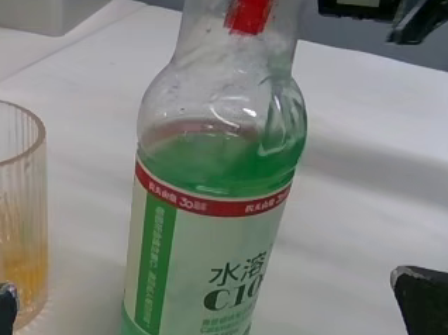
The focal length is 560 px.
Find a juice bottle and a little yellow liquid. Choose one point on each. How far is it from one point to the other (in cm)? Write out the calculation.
Juice bottle: pixel (221, 113), depth ≈ 18.5 cm
Little yellow liquid: pixel (209, 159), depth ≈ 18.9 cm
Difference across the image ≈ 1.5 cm
Depth difference = 18.9 − 18.5 = 0.4 cm
Straight-line distance = √(difference across the image² + depth difference²) = √(1.5² + 0.4²) = 1.6 cm
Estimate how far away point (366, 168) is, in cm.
43.8
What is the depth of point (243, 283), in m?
0.220
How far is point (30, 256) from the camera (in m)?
0.261
